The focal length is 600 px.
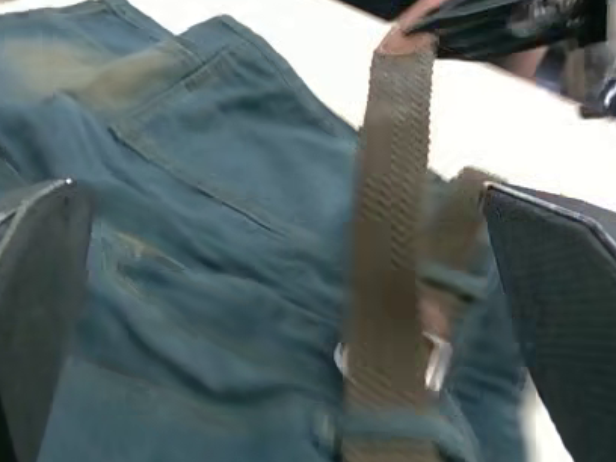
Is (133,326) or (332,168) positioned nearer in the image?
(133,326)

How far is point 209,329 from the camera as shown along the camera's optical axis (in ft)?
0.986

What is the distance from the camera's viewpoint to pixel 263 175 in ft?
1.367

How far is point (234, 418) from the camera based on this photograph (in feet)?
0.880

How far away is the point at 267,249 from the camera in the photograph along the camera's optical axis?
1.172 feet

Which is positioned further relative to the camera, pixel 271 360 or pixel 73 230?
pixel 271 360

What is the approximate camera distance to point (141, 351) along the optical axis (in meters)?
0.280

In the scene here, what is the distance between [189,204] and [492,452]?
21.4cm

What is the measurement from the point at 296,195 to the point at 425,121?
5.08 inches

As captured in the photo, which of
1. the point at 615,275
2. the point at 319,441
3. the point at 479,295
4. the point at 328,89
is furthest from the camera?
the point at 328,89

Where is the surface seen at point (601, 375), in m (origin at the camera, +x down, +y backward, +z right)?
(0.017, -0.077, 0.035)

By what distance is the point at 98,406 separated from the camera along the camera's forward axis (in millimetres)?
253

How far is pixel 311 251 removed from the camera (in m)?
0.366

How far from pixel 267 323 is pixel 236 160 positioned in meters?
0.149

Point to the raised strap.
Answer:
(390,215)

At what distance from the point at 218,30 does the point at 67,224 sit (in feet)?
1.720

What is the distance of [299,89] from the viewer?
0.527 meters

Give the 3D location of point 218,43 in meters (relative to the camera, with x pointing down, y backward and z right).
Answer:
(-0.179, -0.551, -0.086)
